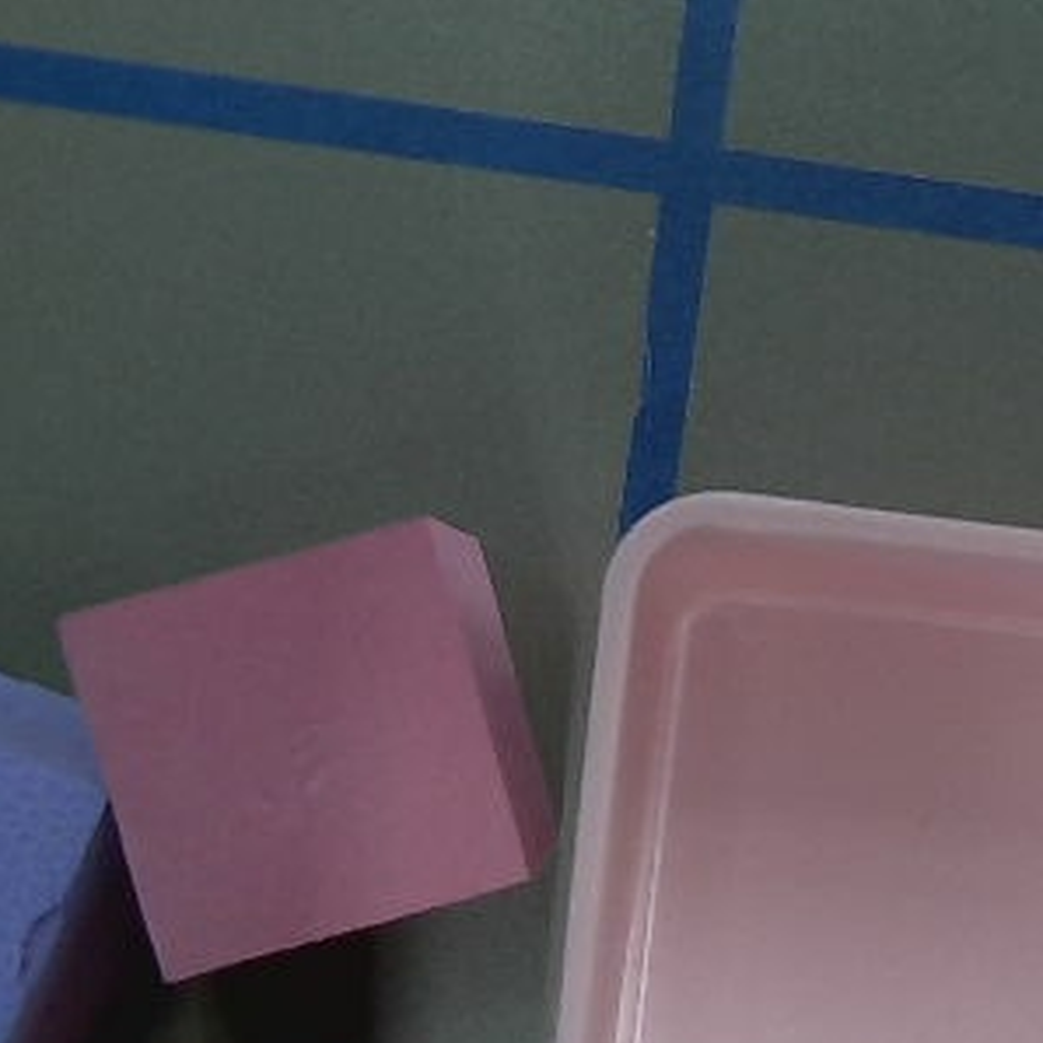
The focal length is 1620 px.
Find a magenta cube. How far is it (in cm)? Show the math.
Position in the image: (320, 761)
Opposite edges: (262, 563), (365, 926)
Span in pixels = √((365 − 262)² + (926 − 563)²) = 377 px
Physical span ≈ 5.7 cm
Distance = focal length × physical span ÷ span in pixels = 1620 × 5.7 ÷ 377 = 24.5 cm
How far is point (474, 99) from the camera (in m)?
0.30
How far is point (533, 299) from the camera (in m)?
0.30
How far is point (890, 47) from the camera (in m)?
0.30
